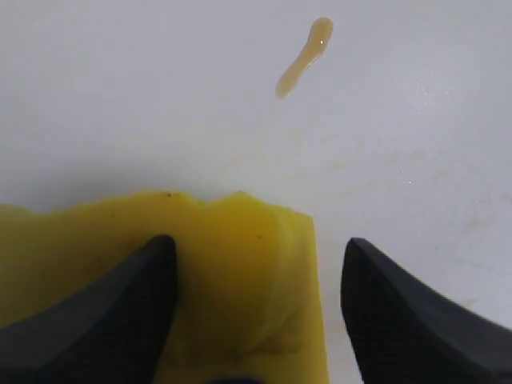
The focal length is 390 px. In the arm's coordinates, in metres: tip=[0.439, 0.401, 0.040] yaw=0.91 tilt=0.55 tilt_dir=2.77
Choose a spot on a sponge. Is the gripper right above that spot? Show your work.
Sponge: pixel (232, 232)
Spot straight below the gripper: (260, 286)
Gap right in the image ~ -0.008 m
Gap up in the image ~ 0.017 m
Image right, in the arm's axes = (cos(yaw), sin(yaw)) = (cos(0.91), sin(0.91)) = (0.614, 0.790)
Image up, in the arm's axes = (-sin(yaw), cos(yaw)) = (-0.790, 0.614)
Move = gap right * image right + gap up * image up = -0.008 * (0.614, 0.790) + 0.017 * (-0.790, 0.614) = (-0.018, 0.004) m
Goal = tip + move = (0.439, 0.401) + (-0.018, 0.004) = (0.421, 0.405) m
Distance to move = sqrt((-0.018)**2 + 0.004**2) = 0.018 m
Lined up (within 0.02 m)? 0.018 < 0.02, so yes
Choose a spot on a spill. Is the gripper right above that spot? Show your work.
Spill: pixel (304, 58)
Spot straight below the gripper: (260, 286)
Gap right in the image ~ 0.013 m
Gap up in the image ~ 0.101 m
Image right, in the arm's axes = (cos(yaw), sin(yaw)) = (cos(0.91), sin(0.91)) = (0.614, 0.790)
Image up, in the arm's axes = (-sin(yaw), cos(yaw)) = (-0.790, 0.614)
Move = gap right * image right + gap up * image up = 0.013 * (0.614, 0.790) + 0.101 * (-0.790, 0.614) = (-0.072, 0.072) m
Goal = tip + move = (0.439, 0.401) + (-0.072, 0.072) = (0.367, 0.473) m
Distance to move = sqrt((-0.072)**2 + 0.072**2) = 0.102 m
Lined up (within 0.02 m)? 0.102 >= 0.02, so no
